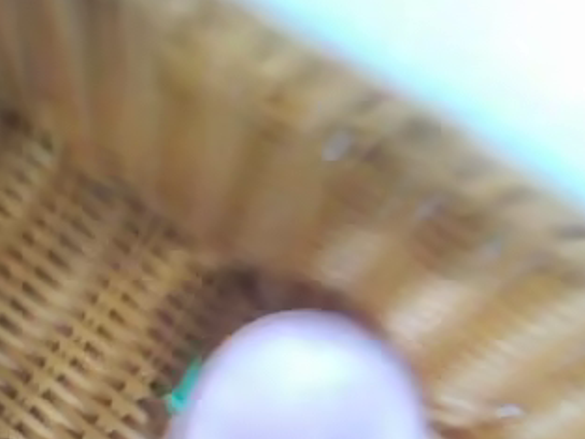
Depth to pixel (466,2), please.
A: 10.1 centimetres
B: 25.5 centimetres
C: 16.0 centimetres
B
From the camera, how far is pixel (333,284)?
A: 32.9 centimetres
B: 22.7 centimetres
B
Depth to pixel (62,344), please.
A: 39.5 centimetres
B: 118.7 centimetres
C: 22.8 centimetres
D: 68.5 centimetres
C
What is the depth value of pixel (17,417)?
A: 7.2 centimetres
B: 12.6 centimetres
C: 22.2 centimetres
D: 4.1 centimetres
C
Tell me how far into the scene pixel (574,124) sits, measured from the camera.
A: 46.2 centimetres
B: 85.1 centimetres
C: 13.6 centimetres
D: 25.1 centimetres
D
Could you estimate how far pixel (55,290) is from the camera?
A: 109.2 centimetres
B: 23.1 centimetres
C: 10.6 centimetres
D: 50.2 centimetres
B
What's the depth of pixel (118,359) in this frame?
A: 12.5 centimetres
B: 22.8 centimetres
B
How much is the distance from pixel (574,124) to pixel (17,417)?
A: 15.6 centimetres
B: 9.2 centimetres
A
